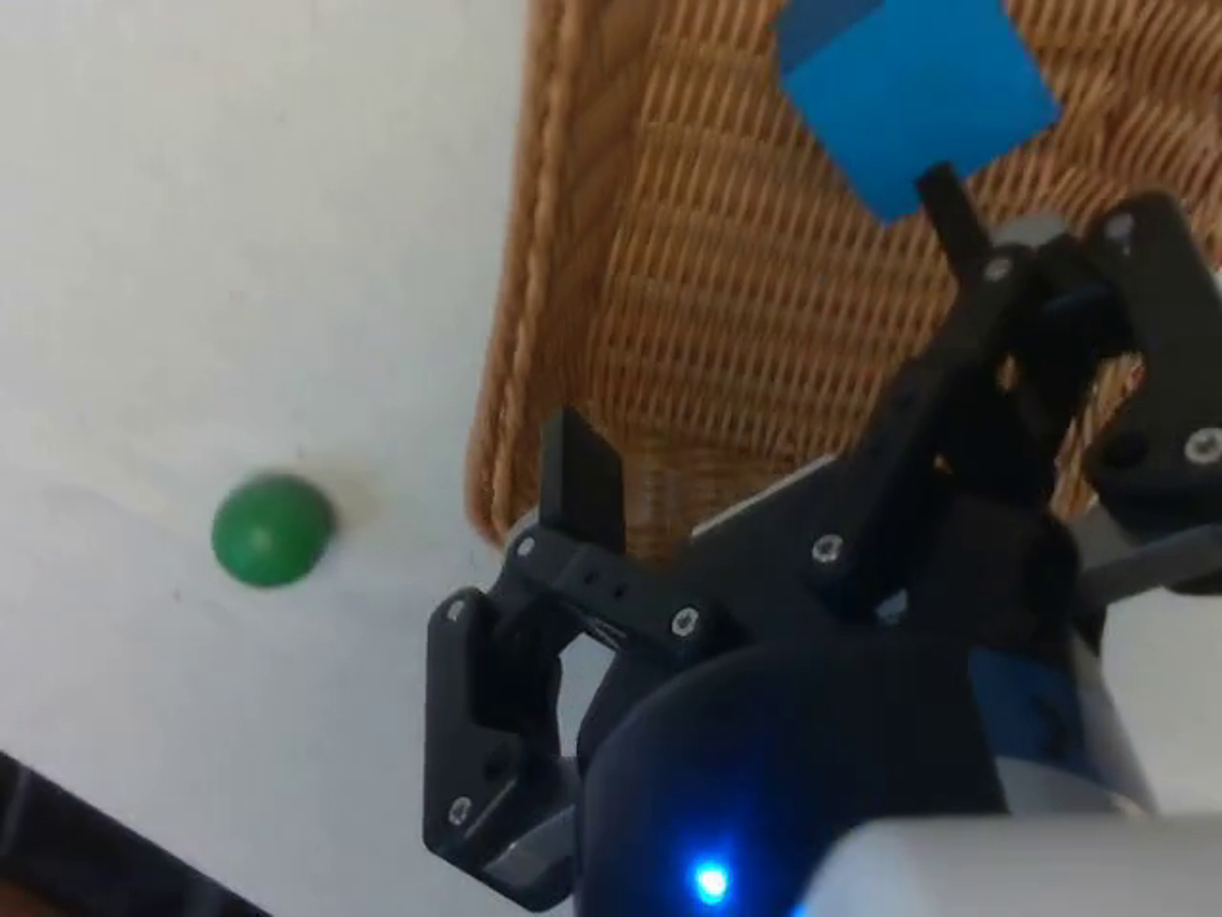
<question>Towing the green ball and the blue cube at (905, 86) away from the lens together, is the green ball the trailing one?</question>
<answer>no</answer>
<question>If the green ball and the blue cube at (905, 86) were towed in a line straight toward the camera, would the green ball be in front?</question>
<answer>no</answer>
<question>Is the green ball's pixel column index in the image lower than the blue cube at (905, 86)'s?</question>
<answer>yes</answer>
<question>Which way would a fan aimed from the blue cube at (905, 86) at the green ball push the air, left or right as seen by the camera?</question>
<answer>left</answer>
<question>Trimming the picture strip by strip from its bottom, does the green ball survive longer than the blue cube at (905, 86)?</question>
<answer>no</answer>
